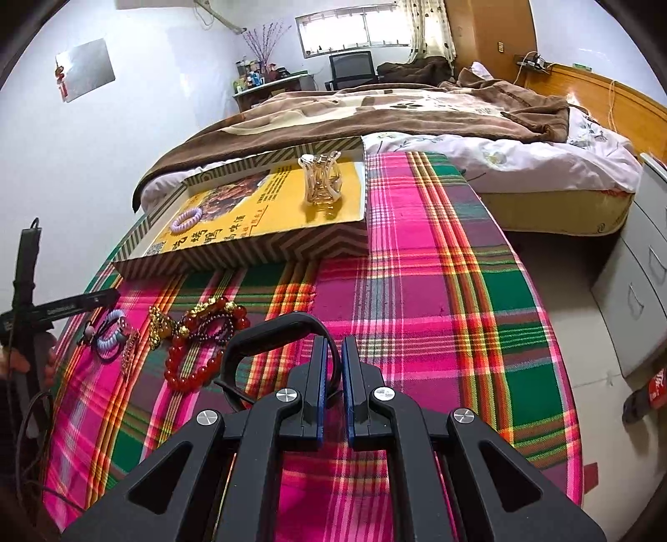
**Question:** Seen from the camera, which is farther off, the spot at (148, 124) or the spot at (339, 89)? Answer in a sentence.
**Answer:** Comparing how far the spot at (148, 124) and the spot at (339, 89) are from the camera, the farther is the spot at (339, 89).

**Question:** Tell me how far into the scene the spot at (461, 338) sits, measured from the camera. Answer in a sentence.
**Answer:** The spot at (461, 338) appears at a camera distance of 5.6in.

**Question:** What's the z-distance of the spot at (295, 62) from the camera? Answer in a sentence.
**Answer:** As far as I can tell, the spot at (295, 62) is 78.4in from the camera.

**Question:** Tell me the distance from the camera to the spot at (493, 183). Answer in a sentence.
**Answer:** The distance between the lens and the spot at (493, 183) is 19.5in.

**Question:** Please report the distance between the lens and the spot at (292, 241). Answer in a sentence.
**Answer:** The range from the camera to the spot at (292, 241) is 7.8in.

